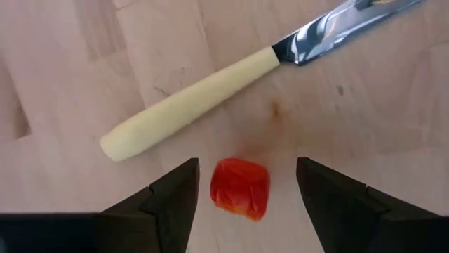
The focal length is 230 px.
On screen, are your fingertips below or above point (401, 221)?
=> Above.
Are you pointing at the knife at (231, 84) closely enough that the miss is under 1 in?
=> No.
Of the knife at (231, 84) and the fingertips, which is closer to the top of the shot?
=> The knife at (231, 84).
